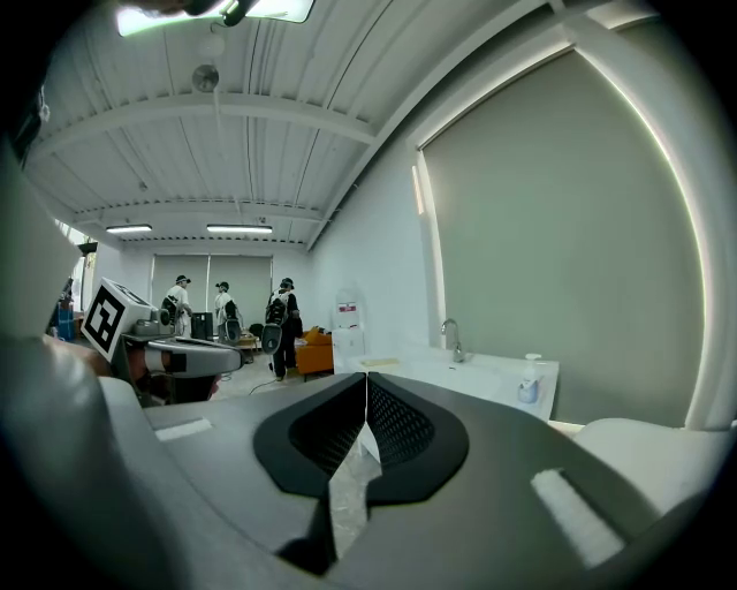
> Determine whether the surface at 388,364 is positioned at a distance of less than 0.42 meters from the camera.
No
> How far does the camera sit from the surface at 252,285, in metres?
3.80
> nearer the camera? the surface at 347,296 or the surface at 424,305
surface at 424,305
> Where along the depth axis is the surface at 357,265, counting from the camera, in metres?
2.10
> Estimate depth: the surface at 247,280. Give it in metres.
3.75
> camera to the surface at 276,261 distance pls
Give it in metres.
4.03
